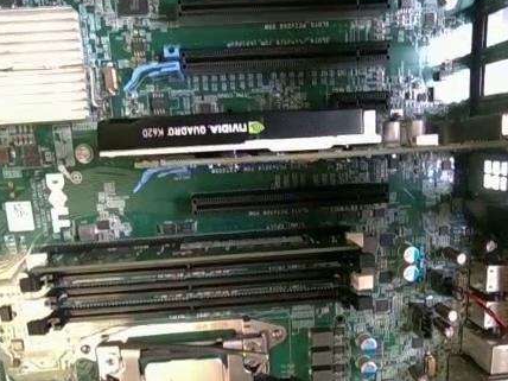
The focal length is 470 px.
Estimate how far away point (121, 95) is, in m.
0.20
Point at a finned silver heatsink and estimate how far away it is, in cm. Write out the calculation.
Position in the image: (26, 52)
Endpoints: (24, 8), (31, 123)
Apparent size = sqrt((31 - 24)^2 + (123 - 8)^2) = 115 px
Physical size ≈ 4.4 cm
Depth = focal length * physical size / apparent size = 470 * 4.4 / 115 = 18.0 cm
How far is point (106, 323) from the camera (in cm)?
22.7
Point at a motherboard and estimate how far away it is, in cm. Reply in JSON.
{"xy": [203, 284], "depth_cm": 22.0}
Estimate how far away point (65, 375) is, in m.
0.23
